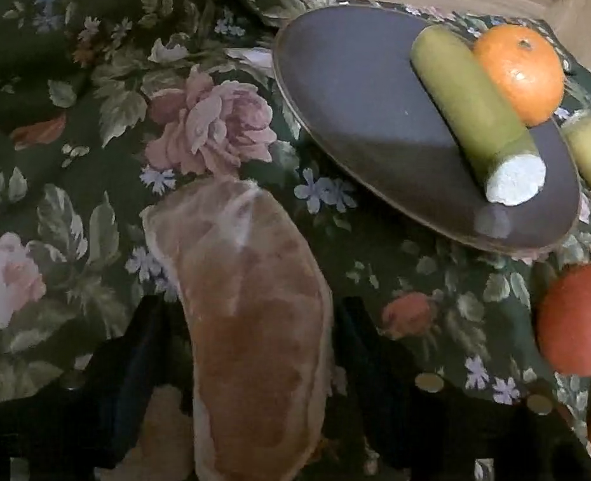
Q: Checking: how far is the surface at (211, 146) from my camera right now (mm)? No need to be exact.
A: 161 mm
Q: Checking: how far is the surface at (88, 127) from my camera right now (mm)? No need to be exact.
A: 139 mm
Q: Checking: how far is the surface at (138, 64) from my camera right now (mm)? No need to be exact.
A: 176 mm
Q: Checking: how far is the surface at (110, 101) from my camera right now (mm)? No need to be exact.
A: 146 mm
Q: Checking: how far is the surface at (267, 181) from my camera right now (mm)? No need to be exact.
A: 158 mm
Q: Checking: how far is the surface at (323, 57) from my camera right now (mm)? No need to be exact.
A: 197 mm
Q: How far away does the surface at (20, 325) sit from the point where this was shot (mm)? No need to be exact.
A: 101 mm
